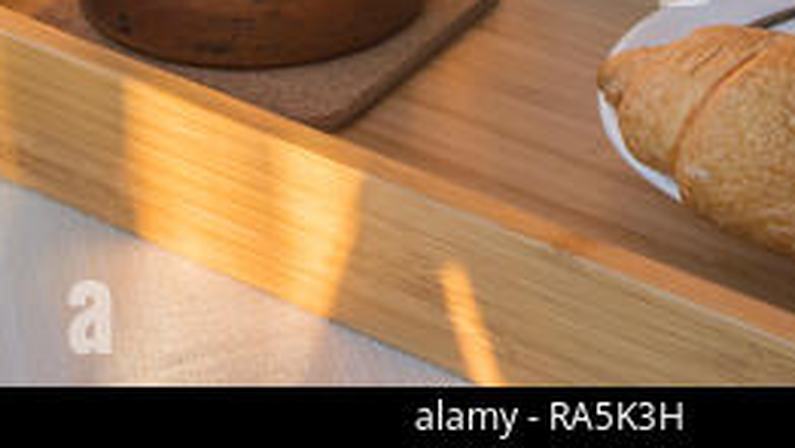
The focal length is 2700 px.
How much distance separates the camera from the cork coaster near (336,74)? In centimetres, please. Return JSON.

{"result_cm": 61}

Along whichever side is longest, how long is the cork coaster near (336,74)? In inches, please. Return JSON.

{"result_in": 4}

